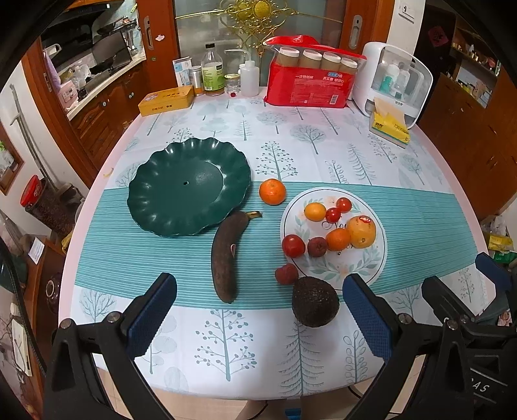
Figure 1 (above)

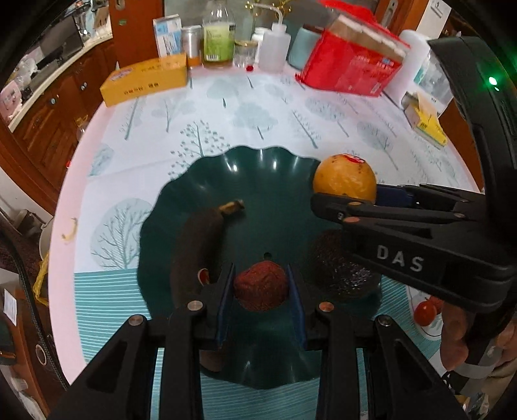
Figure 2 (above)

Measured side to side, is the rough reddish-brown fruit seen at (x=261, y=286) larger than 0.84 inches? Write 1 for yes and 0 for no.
1
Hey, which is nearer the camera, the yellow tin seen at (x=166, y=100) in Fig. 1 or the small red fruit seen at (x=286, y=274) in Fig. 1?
the small red fruit
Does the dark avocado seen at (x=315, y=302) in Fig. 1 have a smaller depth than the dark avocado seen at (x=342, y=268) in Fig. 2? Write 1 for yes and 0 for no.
0
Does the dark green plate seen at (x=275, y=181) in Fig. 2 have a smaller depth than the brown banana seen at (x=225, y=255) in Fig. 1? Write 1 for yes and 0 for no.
1
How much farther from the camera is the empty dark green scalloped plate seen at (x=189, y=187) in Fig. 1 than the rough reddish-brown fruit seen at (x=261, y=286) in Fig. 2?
9.9 inches
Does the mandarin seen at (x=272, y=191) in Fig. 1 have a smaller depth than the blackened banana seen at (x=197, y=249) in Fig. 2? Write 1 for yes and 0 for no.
0
